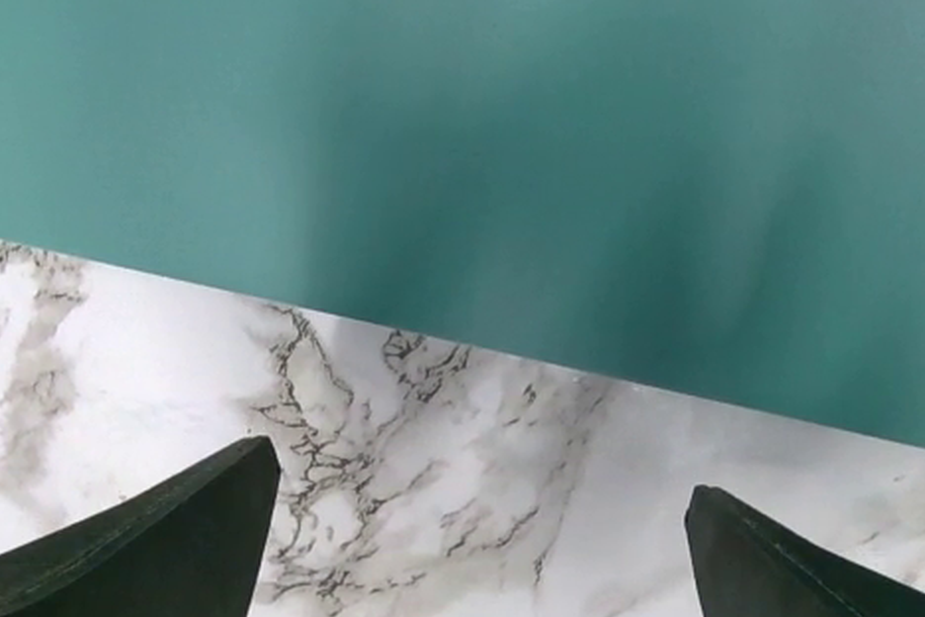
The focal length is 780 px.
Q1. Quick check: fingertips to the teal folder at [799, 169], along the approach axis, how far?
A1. The gripper's remaining advance to be level with the teal folder at [799, 169] is 2.6 centimetres.

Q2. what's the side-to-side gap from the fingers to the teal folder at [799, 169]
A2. To be in line with the teal folder at [799, 169], the fingertips should slide 5.3 centimetres right.

